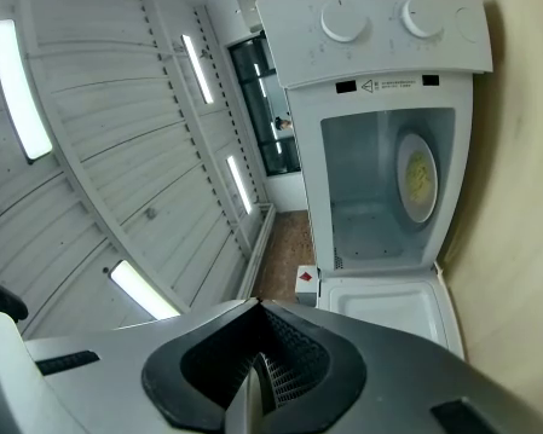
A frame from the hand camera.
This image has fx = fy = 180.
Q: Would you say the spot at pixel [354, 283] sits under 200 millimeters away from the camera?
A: nope
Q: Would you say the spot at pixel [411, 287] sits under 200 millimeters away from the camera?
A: nope
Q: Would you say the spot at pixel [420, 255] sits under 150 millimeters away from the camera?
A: nope
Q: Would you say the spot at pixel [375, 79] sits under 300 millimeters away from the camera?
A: yep
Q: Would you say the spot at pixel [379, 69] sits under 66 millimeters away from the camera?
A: nope
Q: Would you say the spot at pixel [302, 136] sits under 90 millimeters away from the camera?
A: nope
